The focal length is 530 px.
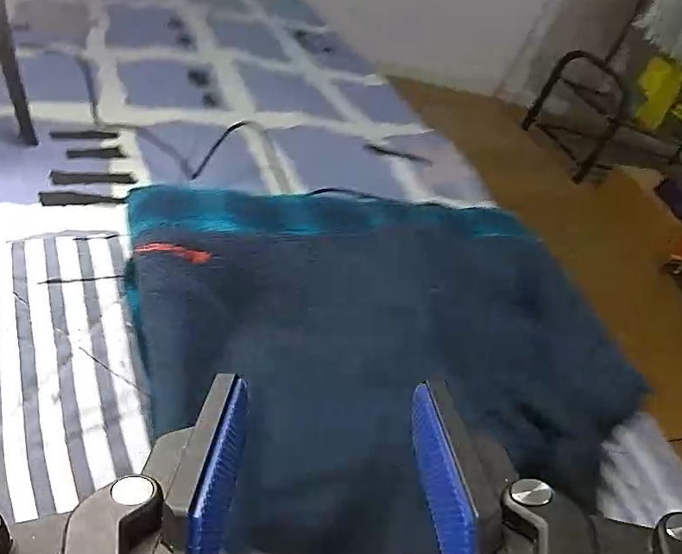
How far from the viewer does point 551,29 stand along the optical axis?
1.920m

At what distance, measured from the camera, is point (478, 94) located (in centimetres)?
202.3

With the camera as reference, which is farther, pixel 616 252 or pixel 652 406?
pixel 616 252

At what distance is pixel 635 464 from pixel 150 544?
1.424 feet

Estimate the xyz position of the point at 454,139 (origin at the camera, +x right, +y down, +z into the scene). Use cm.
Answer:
(34.9, -41.8, 156.2)

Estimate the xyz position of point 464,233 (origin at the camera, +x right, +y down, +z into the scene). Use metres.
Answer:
(0.090, -0.031, 0.379)

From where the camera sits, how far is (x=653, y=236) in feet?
5.283

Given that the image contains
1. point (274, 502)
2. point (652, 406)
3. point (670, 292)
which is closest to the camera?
point (274, 502)

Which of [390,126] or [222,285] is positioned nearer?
[222,285]

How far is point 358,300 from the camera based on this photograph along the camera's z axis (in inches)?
11.84

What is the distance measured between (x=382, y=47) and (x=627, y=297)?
113.0 centimetres

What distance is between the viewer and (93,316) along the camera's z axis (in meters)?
0.299

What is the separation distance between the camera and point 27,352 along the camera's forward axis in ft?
0.864

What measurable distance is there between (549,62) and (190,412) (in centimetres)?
230.3

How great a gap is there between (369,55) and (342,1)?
244 mm

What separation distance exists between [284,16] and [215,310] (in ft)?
2.513

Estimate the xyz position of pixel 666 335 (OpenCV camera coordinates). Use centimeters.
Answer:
(89.3, 16.7, 125.5)

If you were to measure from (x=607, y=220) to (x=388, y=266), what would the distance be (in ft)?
5.143

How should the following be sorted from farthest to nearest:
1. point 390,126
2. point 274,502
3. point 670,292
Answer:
point 670,292 → point 390,126 → point 274,502

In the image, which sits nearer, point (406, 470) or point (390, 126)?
point (406, 470)

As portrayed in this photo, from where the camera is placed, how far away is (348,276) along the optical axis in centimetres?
30.9

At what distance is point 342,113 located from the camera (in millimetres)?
632

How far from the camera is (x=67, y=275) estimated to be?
0.309 meters
